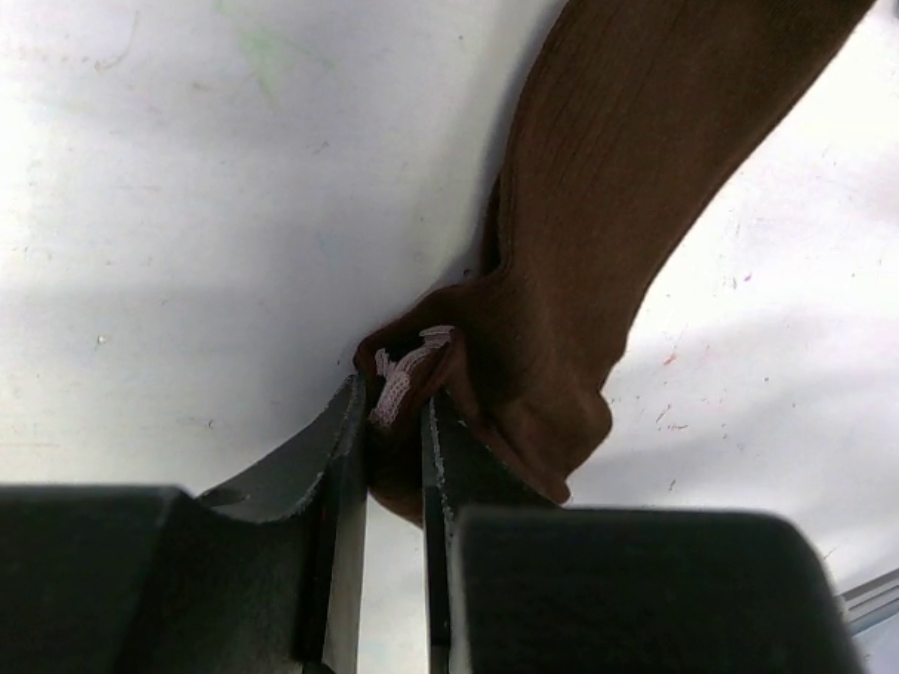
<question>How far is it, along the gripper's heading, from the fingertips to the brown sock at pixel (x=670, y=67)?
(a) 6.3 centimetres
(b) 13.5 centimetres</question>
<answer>a</answer>
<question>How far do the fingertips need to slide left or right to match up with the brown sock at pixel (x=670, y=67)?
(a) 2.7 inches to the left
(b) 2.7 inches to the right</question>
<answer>b</answer>
